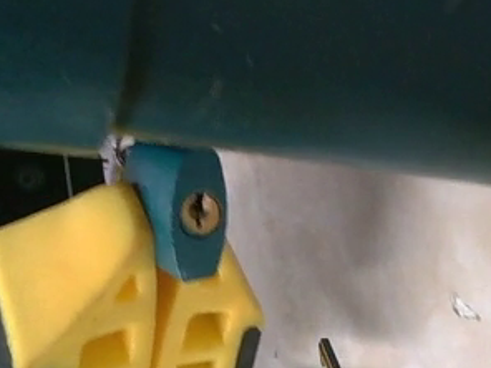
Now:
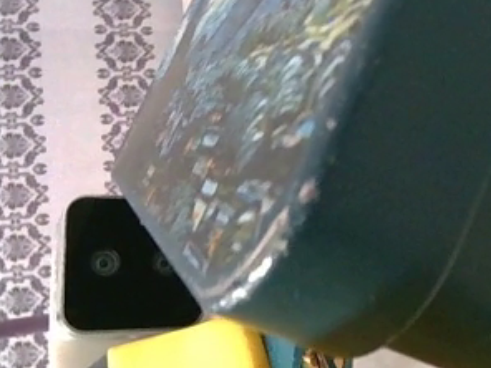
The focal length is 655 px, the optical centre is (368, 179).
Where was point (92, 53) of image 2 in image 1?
out of view
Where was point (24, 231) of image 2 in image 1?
out of view
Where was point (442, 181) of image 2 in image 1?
moved
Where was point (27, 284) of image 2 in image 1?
out of view
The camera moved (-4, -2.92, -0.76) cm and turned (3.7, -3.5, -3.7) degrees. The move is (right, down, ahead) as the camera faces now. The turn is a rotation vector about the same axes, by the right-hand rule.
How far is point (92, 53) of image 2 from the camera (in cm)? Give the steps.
In image 1: out of view, so can't triangulate
Depth ≈ 81.0 cm
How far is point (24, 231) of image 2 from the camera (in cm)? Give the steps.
In image 1: out of view, so can't triangulate
Depth ≈ 73.6 cm
